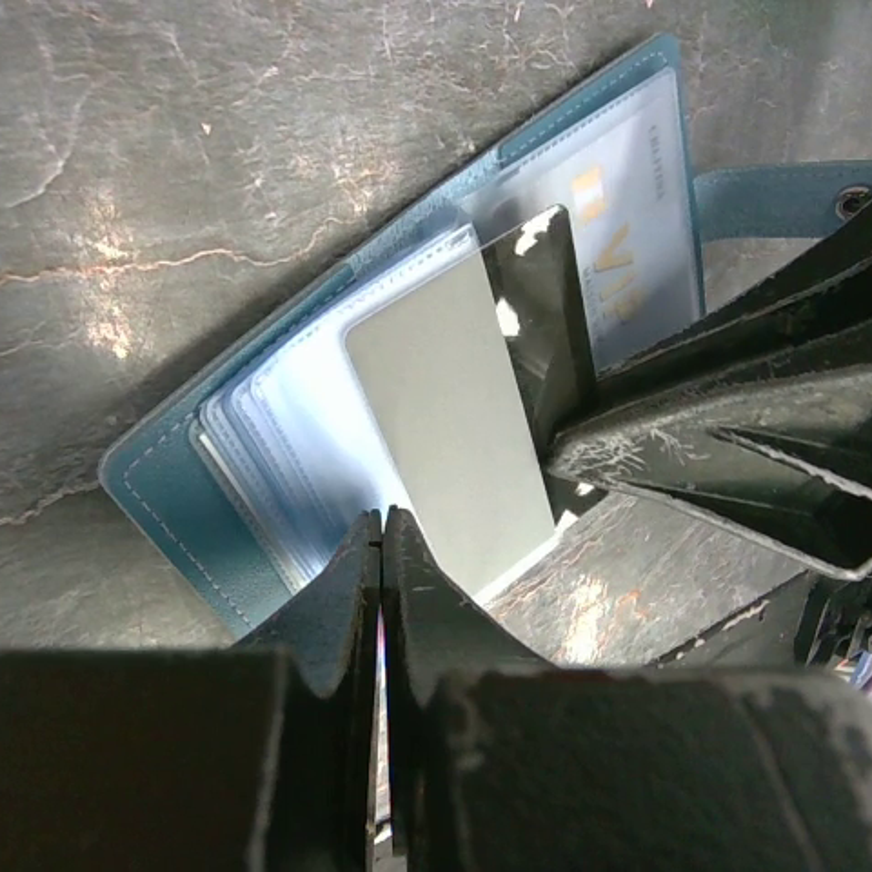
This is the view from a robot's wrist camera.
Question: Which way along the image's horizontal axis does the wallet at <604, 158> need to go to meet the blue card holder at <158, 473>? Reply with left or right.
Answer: left

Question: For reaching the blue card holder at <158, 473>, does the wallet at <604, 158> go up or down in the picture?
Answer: down

